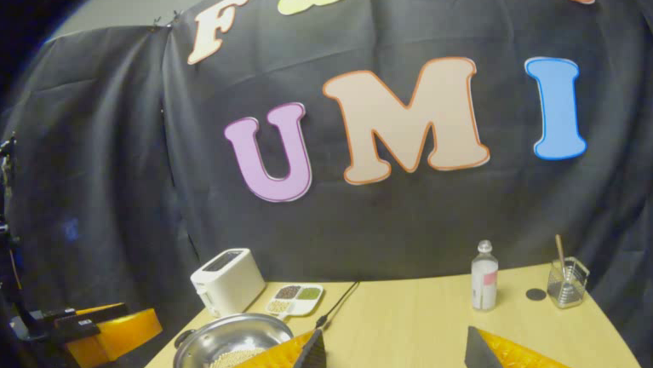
Please estimate how far the point at (338, 111) lies from the point at (222, 357). Use m. Roughly is fine. Answer in a sentence. Answer: The segment joining the point at (338, 111) and the point at (222, 357) has a length of 0.73 meters.
what is distance of the point at (241, 80) to the camera
Use m. Roughly is fine. Answer in a sentence. Answer: The estimated depth of the point at (241, 80) from the camera is 0.73 meters.
From the point at (375, 324), how far is the point at (237, 195) (m)? Roughly is fine. Answer in a sentence. Answer: From the point at (375, 324) to the point at (237, 195) it is 0.59 meters.
Give the range difference of the point at (237, 195) relative to the point at (375, 324). Use m. Roughly is fine. Answer in a sentence. Answer: Behind the point at (375, 324), at a greater camera distance, sits the point at (237, 195), by 0.26 meters.
camera to the point at (222, 357) distance pls
Use m. Roughly is fine. Answer in a sentence. Answer: Measured from the camera, the point at (222, 357) is 0.47 meters away.
Out of the point at (338, 111) and the point at (173, 186), which one is the farther away? Answer in a sentence. Answer: When the point at (338, 111) and the point at (173, 186) are compared by camera distance, the farther is the point at (173, 186).
For this image, determine the depth of the point at (186, 320). Use m. Roughly is fine. Answer in a sentence. Answer: The point at (186, 320) appears at a camera distance of 0.84 meters.
What is the Euclidean distance between the point at (186, 320) and the point at (173, 186) (m)? Roughly is fine. Answer in a sentence. Answer: The Euclidean distance from the point at (186, 320) to the point at (173, 186) measures 0.57 meters.
